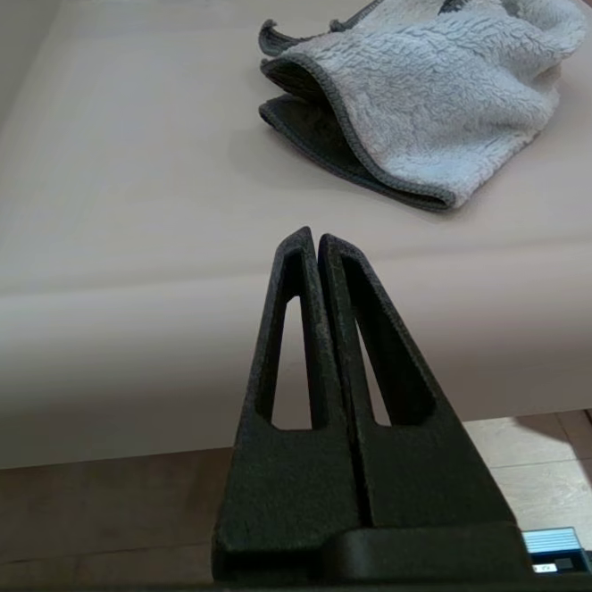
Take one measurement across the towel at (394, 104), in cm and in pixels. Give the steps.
Actual span ≈ 13.4 cm
Endpoints: (285, 136), (568, 55)
Span in pixels = √((568 - 285)² + (136 - 55)²) = 294 px
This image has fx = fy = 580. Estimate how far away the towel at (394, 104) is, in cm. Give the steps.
Distance = focal length × actual span / span in pixels = 580 × 13.4 / 294 = 26.4 cm
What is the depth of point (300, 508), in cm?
7.2
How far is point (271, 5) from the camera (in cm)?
41.6
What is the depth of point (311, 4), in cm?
41.7
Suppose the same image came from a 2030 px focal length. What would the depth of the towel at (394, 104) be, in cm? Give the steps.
Distance = focal length × actual span / span in pixels = 2030 × 13.4 / 294 = 92.5 cm
